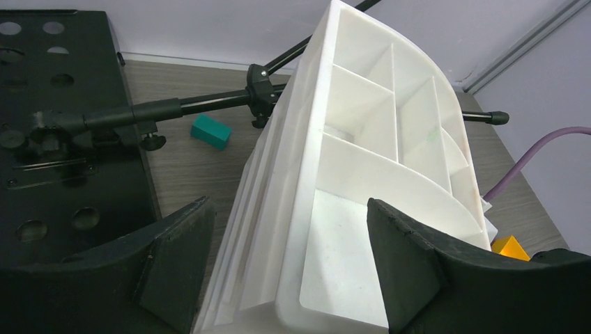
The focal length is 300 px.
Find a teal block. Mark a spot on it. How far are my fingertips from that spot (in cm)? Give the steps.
Where the fingertips would meet: pixel (290, 205), depth ≈ 14.9 cm
Teal block: pixel (210, 131), depth ≈ 41.2 cm
Forward = object depth − fingertip depth = 41.2 − 14.9 = 26.3 cm
Right of the fingertips ≈ -11.3 cm
Down from the fingertips ≈ -7.0 cm
Straight-line distance = √(forward² + right² + down²) = √(26.3² + (-11.3)² + (-7.0)²) = 29.5 cm
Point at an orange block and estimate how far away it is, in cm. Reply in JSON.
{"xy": [509, 247], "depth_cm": 54.3}
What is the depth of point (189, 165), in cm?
40.2
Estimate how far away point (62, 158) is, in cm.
30.6
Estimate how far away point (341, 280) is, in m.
0.18
